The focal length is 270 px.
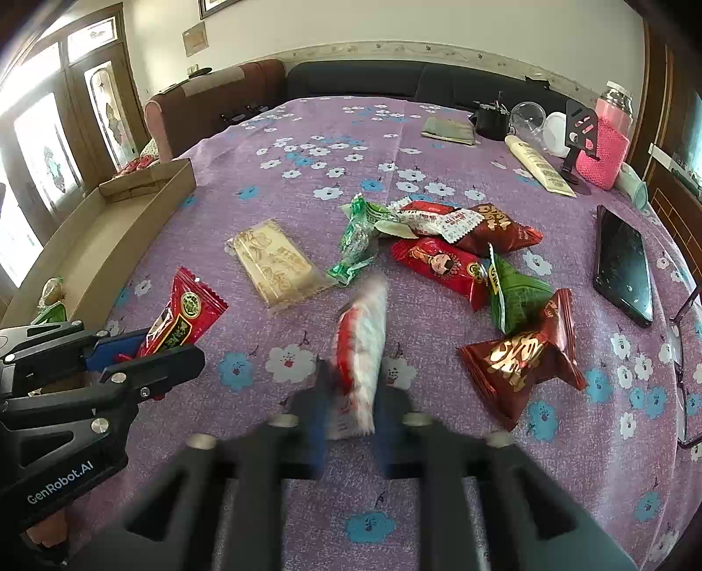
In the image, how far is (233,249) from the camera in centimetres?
19.5

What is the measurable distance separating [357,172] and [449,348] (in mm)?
203

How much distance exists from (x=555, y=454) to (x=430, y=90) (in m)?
1.475

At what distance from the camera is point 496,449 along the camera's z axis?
0.197 feet

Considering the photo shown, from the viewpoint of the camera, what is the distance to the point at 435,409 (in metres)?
0.115

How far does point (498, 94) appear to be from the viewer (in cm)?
89.2

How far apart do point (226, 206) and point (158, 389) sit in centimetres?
20.1

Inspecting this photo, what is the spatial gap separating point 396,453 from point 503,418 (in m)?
0.073

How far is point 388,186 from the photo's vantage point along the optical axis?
9.38 inches

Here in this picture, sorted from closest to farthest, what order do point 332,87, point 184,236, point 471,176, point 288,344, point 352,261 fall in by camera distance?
point 288,344 < point 352,261 < point 184,236 < point 471,176 < point 332,87

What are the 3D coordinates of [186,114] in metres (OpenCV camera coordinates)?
(-0.803, -0.892, 0.910)

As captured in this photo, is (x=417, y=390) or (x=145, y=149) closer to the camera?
(x=417, y=390)

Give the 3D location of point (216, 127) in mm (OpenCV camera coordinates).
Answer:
(-716, -905, 1099)

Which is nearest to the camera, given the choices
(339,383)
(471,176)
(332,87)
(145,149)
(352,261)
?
(339,383)

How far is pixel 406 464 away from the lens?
62 mm

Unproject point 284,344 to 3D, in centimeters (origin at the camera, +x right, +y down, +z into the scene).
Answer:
(-3.6, 2.6, 14.2)

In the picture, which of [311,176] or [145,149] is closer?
[311,176]

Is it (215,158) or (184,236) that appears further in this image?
(215,158)

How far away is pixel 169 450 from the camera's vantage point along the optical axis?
0.329ft

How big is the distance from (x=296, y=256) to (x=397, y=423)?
125 mm

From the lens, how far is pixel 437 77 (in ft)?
3.151

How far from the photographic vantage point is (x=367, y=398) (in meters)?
0.098

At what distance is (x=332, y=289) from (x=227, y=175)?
235 millimetres
